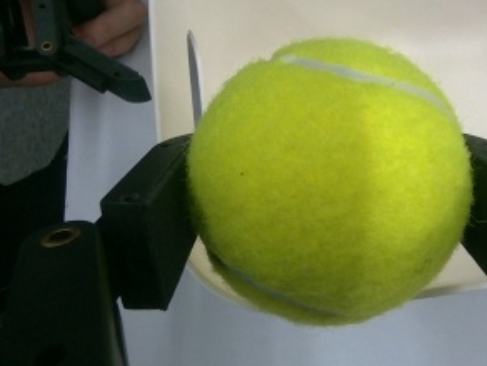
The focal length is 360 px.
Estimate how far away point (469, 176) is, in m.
0.08
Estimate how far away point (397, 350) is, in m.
0.23
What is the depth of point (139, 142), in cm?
27.7
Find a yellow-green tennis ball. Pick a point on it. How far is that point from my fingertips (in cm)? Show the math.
Where the fingertips would meet: at (325, 186), depth ~ 11.2 cm
Yellow-green tennis ball: at (329, 172), depth ~ 6.8 cm
Forward = object depth - fingertip depth = 6.8 - 11.2 = -4.4 cm
Right of the fingertips ~ -0.3 cm
Down from the fingertips ~ -0.5 cm
Straight-line distance = sqrt(forward**2 + right**2 + down**2) = sqrt((-4.4)**2 + (-0.3)**2 + (-0.5)**2) = 4.4 cm
